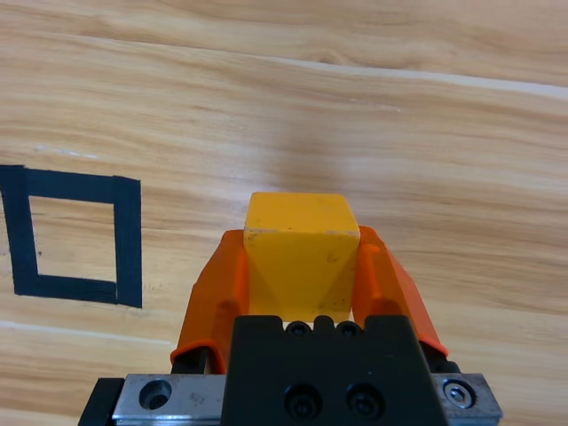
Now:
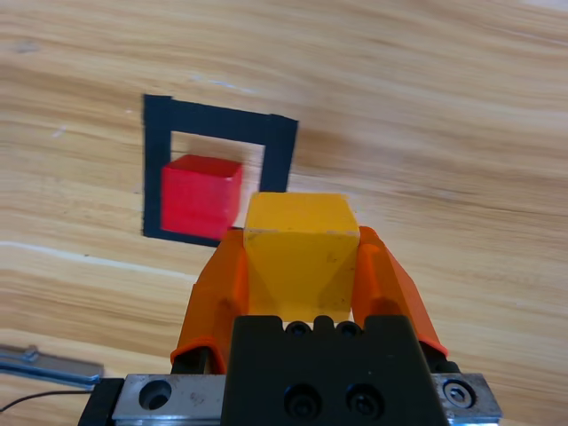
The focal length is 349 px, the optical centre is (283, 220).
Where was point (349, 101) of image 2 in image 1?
[182, 160]
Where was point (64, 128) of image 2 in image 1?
out of view
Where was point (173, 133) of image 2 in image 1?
[31, 198]
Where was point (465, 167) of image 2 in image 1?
hidden
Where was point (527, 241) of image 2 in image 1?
hidden
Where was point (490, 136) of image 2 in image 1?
[316, 182]
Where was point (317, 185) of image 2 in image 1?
[168, 237]
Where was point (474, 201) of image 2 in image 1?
hidden
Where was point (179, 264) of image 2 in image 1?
[56, 318]
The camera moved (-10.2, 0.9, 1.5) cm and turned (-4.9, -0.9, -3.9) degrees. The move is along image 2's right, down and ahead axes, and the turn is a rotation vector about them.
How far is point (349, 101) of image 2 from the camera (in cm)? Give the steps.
Same point in image 1: (182, 160)
Lens distortion: small
Without the rotation = (182, 160) rotated by (4.9, 0.9, 3.9) degrees = (191, 122)
Disparity in x = 191 − 349 = -158 px
Pixels from centre = 191 − 283 = -92 px
Depth = (focal length × move right − pixels from centre × move ahead) / disparity = (349 × (-10.2) − (-92) × 1.5) / (-158) = (-3559.8 − (-138)) / (-158) = -3421.8 / (-158) = 21.7 cm
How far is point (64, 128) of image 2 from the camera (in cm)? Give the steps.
Same point in image 1: out of view, so can't triangulate
Estimated depth ≈ 23.6 cm
